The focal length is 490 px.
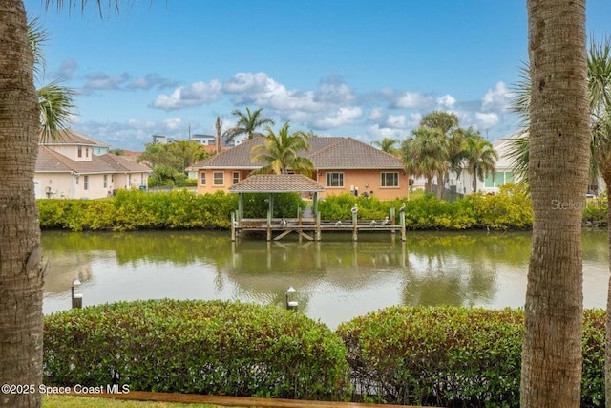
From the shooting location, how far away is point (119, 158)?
47562 mm

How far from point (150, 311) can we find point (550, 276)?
4499 mm

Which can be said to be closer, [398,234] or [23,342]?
[23,342]

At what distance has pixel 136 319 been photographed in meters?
5.55

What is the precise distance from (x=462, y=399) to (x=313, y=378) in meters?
1.60

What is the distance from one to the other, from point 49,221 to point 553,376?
29749 mm

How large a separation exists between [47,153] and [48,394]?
35.8 metres

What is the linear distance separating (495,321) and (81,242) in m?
22.6

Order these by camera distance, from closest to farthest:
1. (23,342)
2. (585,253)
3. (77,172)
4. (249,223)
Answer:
(23,342)
(585,253)
(249,223)
(77,172)

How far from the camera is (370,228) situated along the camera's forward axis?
990 inches

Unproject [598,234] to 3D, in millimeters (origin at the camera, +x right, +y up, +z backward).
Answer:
(15037, -1570, -25234)

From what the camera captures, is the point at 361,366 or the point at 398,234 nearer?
the point at 361,366

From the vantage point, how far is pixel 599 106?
6.09m

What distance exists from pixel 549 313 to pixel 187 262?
53.4 feet

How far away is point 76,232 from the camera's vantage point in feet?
90.8

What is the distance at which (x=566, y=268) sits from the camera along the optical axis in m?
3.29

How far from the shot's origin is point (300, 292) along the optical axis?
43.0ft

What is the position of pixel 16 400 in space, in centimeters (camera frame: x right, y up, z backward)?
(-164, -112, -279)

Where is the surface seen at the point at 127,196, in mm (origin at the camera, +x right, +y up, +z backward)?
(-10424, 447, -28750)

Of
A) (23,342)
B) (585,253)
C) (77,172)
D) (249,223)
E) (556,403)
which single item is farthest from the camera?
(77,172)

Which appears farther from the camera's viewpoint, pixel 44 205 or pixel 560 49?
pixel 44 205

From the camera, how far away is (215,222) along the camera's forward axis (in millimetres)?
28359

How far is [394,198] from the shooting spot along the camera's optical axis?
34.2 m
